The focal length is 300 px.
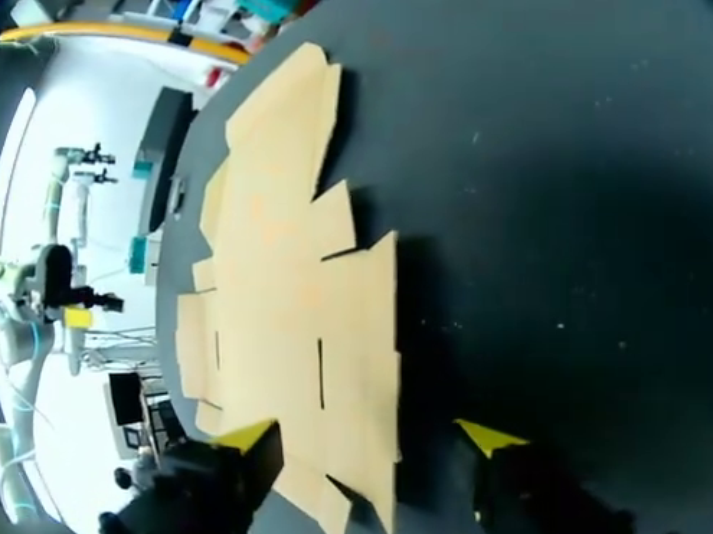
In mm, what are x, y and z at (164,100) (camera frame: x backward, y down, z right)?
(-1040, -818, -880)

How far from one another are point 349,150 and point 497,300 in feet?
0.425

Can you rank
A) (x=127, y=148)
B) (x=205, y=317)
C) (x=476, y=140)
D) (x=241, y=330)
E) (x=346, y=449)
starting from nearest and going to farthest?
1. (x=476, y=140)
2. (x=346, y=449)
3. (x=241, y=330)
4. (x=205, y=317)
5. (x=127, y=148)

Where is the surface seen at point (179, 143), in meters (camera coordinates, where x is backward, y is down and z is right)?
(-1.142, -0.603, -0.810)

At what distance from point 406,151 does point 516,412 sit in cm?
13.4

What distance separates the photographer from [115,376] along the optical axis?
1.408 metres

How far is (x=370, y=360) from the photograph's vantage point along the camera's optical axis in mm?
141

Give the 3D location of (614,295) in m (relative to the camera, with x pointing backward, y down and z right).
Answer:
(-0.076, 0.006, 0.089)

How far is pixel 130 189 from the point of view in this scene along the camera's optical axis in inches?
92.11

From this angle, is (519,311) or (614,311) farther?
(519,311)

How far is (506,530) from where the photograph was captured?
52 mm

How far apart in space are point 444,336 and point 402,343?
0.023m

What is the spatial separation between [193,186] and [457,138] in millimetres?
506

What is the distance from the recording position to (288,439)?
0.194 meters

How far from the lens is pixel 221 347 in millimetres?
298

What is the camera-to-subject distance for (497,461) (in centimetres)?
7.2

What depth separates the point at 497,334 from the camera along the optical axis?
0.107 metres

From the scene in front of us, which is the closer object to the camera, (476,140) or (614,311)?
(614,311)

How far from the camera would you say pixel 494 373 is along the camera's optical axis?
0.105 meters

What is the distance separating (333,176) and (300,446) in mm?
188

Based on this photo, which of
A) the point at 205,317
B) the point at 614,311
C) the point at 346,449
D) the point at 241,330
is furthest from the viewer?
the point at 205,317

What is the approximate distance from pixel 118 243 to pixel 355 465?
3237 millimetres

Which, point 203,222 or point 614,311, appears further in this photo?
point 203,222
